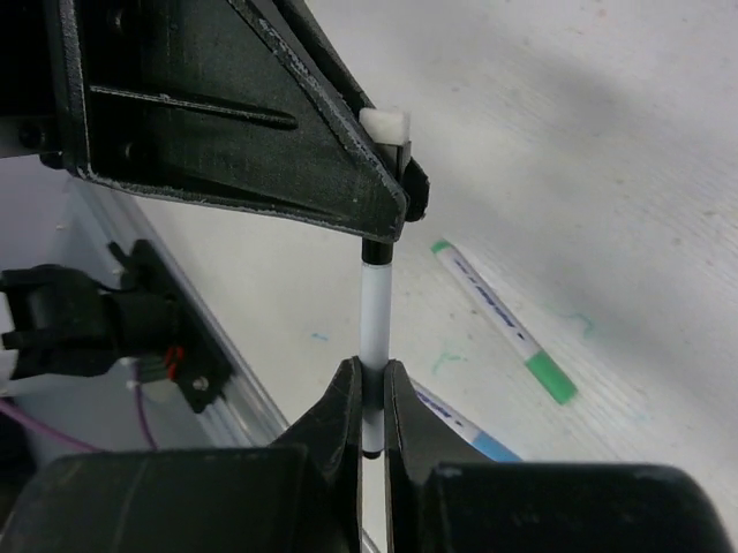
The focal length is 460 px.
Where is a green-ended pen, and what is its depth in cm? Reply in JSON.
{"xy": [536, 360], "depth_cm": 26.1}
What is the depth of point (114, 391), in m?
0.548
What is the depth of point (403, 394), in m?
0.114
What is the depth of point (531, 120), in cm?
26.7
